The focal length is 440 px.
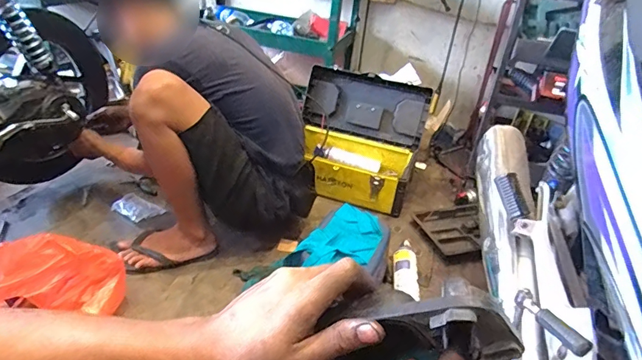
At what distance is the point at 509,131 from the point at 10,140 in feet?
3.950

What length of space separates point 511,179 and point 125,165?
40.59 inches

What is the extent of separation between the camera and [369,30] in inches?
79.38

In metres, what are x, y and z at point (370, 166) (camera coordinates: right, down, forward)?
(0.189, -0.053, 1.693)

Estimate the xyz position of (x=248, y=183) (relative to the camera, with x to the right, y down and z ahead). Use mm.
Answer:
(-184, 10, 1110)

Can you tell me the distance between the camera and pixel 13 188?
1404 millimetres

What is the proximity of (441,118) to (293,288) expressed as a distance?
1723mm

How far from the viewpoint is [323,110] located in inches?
69.29

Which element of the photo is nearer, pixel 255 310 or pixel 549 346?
pixel 255 310

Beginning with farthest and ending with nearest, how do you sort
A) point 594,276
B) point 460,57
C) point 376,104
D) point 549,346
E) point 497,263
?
point 460,57
point 376,104
point 497,263
point 549,346
point 594,276

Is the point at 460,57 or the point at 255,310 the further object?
the point at 460,57

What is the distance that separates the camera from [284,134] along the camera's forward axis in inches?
44.79

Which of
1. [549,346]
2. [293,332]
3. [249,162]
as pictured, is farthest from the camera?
[249,162]

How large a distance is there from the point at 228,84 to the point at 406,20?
3.885 feet

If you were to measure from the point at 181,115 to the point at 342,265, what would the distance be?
745 millimetres

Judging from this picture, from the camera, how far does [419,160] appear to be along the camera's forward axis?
191.7cm

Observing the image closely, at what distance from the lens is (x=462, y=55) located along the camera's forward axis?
1.931 meters

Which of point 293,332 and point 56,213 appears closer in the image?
point 293,332

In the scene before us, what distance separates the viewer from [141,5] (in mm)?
1172

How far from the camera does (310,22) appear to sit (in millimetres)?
1943

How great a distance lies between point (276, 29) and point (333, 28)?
11.01 inches

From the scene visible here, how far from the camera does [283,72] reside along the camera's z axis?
2.185 meters

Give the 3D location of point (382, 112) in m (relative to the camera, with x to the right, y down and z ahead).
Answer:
(0.240, -0.266, 1.720)
